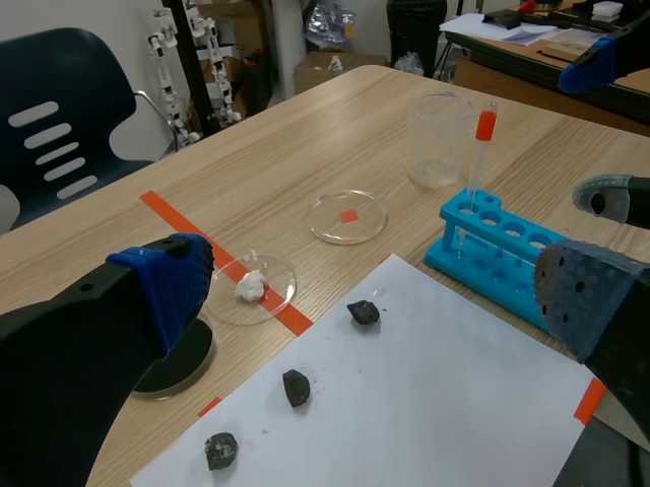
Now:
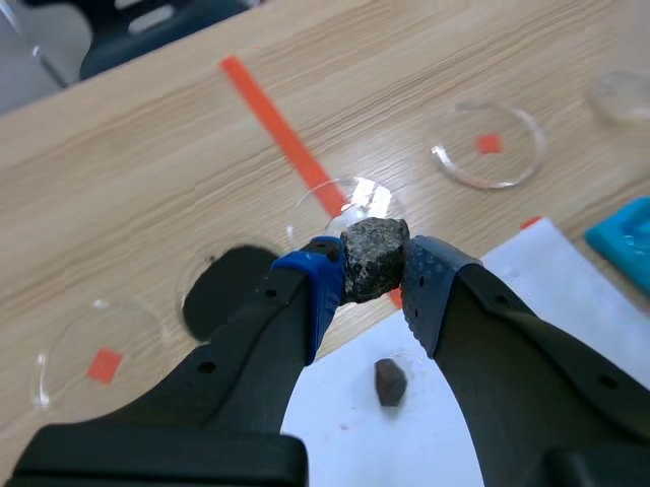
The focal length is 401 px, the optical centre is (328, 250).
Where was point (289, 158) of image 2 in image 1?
hidden
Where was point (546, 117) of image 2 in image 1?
[385, 193]
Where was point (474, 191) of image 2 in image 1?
[343, 247]
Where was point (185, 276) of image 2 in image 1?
hidden
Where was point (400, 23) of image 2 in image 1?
[275, 153]
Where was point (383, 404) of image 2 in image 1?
[294, 405]
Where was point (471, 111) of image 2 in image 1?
[333, 198]
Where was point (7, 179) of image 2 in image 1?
out of view
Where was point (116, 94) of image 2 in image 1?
[50, 231]
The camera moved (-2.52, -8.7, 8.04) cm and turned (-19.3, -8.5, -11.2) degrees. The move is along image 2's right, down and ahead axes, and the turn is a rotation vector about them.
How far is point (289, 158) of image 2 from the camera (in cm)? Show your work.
Match in image 1: hidden, so can't triangulate
Depth by eye ~ 34.6 cm
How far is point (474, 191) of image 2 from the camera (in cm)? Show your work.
Match in image 1: (343, 247)
Lens distortion: small
Without the rotation = (343, 247) rotated by (19.3, 8.5, 11.2) degrees = (421, 115)
Shift in y = 115 - 191 = -76 px
Pixels from centre = 115 - 250 = -135 px
Depth = (focal length * move down - pixels from centre * move ahead) / shift = (401 * (-8.7) - (-135) * 8.04) / (-76) = (-3488.7 - (-1085.4)) / (-76) = -2403.3 / (-76) = 31.6 cm
